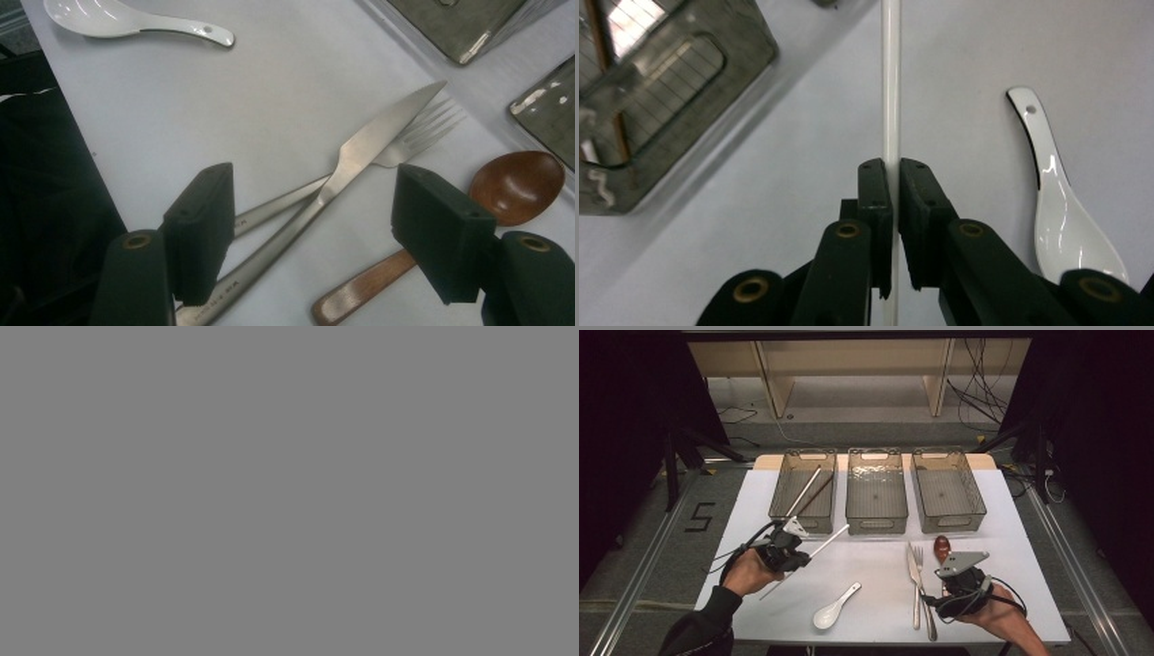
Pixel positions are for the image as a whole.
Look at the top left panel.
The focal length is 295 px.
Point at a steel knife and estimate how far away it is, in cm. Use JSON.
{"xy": [379, 133], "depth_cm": 19.5}
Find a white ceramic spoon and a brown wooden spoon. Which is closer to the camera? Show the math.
White ceramic spoon: pixel (115, 16), depth ≈ 22.3 cm
Brown wooden spoon: pixel (518, 183), depth ≈ 18.3 cm
Depths: 18.3 < 22.3
Answer: brown wooden spoon
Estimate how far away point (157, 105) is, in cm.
20.8
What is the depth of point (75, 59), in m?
0.218
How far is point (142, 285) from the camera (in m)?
0.054
